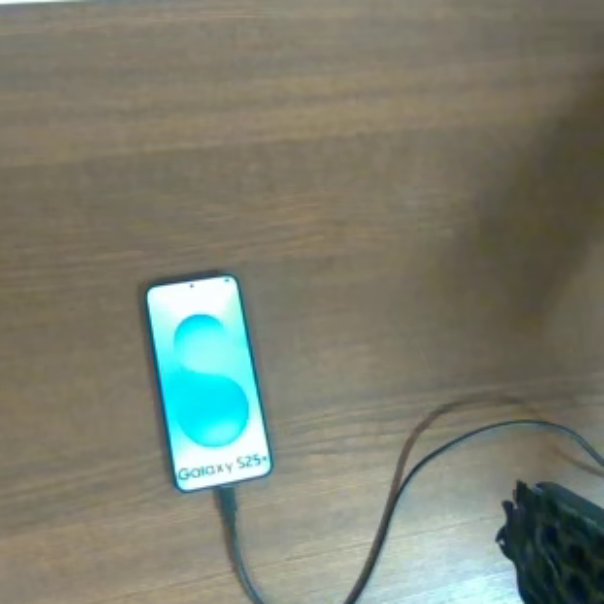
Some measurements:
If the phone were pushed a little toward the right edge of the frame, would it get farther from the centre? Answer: no
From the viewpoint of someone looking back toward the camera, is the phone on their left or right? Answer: right
